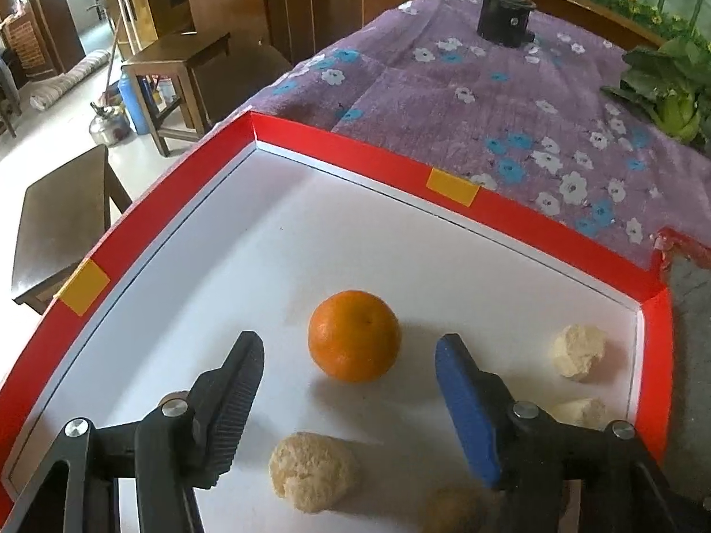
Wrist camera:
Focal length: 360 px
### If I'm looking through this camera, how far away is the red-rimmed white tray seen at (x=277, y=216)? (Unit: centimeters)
17.9 cm

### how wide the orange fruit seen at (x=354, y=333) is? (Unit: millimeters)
32 mm

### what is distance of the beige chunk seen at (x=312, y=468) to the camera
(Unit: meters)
0.097 m

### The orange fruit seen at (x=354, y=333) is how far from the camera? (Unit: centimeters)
11.5 cm

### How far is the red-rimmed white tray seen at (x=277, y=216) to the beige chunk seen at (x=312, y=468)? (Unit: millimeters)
122 mm

